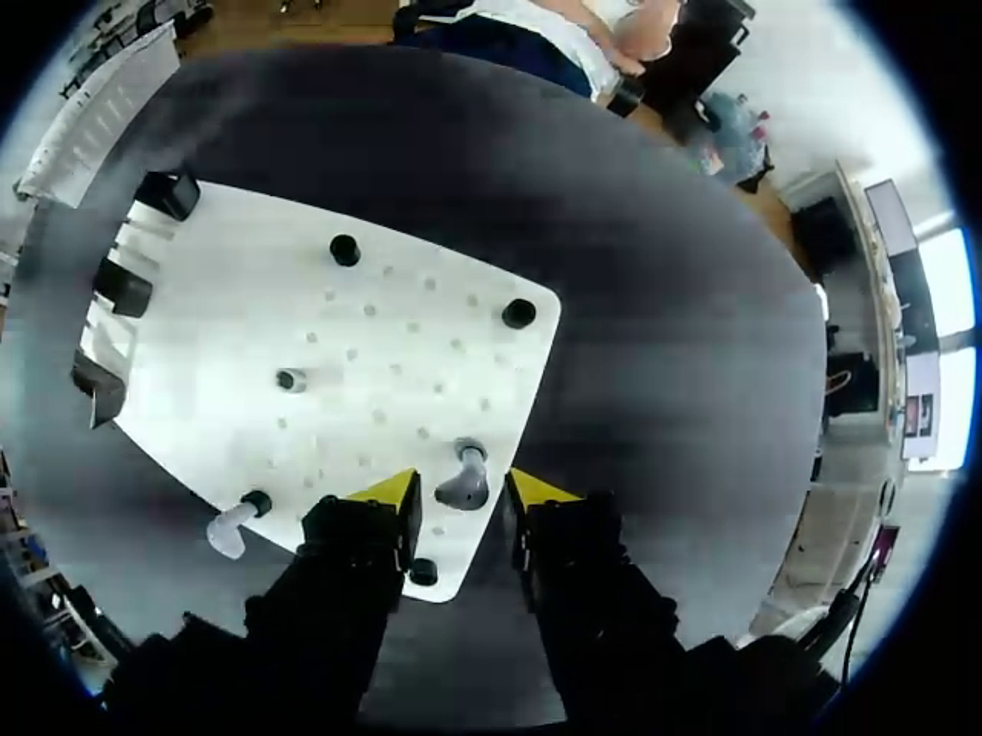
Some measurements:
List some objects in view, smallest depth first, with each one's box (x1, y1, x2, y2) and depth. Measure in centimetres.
gray plastic hook: [206, 491, 272, 560]; 8.3 cm
gray plastic hook: [434, 439, 489, 511]; 9.8 cm
black plastic bracket: [239, 489, 273, 518]; 10.9 cm
black plastic bracket: [410, 558, 439, 587]; 11.5 cm
black plastic bracket: [330, 235, 361, 267]; 12.3 cm
white perforated board: [83, 182, 560, 603]; 12.6 cm
black plastic bracket: [502, 299, 537, 330]; 13.1 cm

